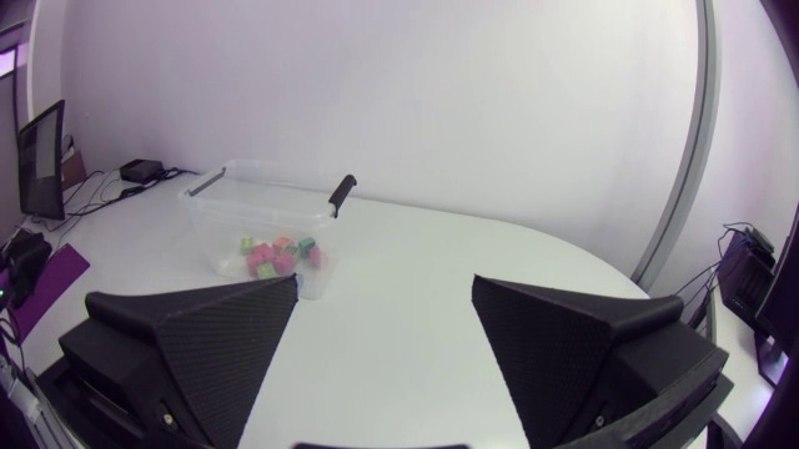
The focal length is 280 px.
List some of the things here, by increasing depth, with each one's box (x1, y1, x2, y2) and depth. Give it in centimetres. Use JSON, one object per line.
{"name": "clear plastic bin", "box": [179, 160, 357, 298], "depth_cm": 35.9}
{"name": "small colorful block", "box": [308, 246, 323, 268], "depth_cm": 39.7}
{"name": "small colorful block", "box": [240, 237, 255, 256], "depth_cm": 41.1}
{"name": "small colorful block", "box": [272, 253, 295, 276], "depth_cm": 42.1}
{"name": "small colorful block", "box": [256, 263, 277, 279], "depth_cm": 44.1}

